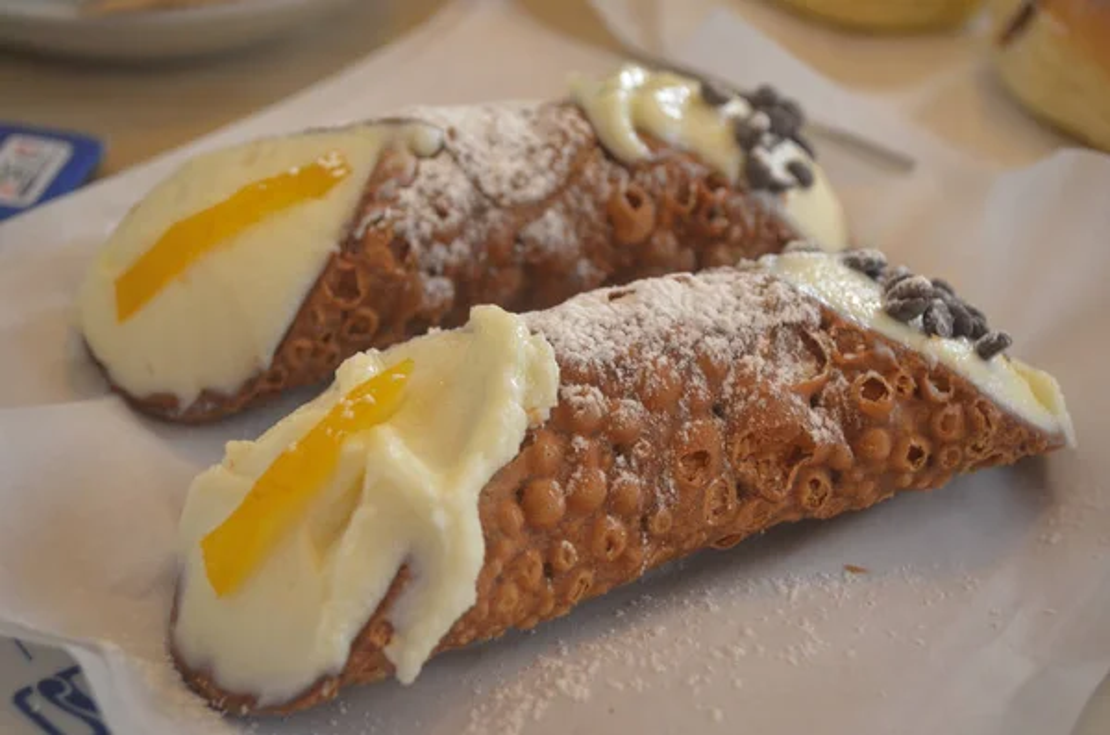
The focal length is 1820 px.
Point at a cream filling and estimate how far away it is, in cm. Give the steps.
Pixel: (370, 513)
Edge pixels: (215, 680), (537, 336)
Size in pixels = sqrt((537 - 215)**2 + (680 - 336)**2) = 471 px
True size ~ 6.5 cm
Depth = focal length * true size / size in pixels = 1820 * 6.5 / 471 = 25.1 cm
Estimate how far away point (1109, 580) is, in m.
0.283
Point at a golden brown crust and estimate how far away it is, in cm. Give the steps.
Pixel: (696, 469)
Edge pixels: (178, 661), (962, 380)
Size in pixels = sqrt((962 - 178)**2 + (661 - 380)**2) = 833 px
True size ~ 12.6 cm
Depth = focal length * true size / size in pixels = 1820 * 12.6 / 833 = 27.5 cm
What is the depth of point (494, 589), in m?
0.256
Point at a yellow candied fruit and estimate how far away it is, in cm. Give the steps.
Pixel: (296, 482)
Edge pixels: (208, 578), (406, 360)
Size in pixels = sqrt((406 - 208)**2 + (578 - 360)**2) = 294 px
True size ~ 4.1 cm
Depth = focal length * true size / size in pixels = 1820 * 4.1 / 294 = 25.4 cm
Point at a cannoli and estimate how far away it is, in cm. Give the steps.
Pixel: (578, 465)
Edge pixels: (178, 591), (999, 332)
Size in pixels = sqrt((999 - 178)**2 + (591 - 332)**2) = 861 px
True size ~ 12.5 cm
Depth = focal length * true size / size in pixels = 1820 * 12.5 / 861 = 26.4 cm
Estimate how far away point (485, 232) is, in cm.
32.1
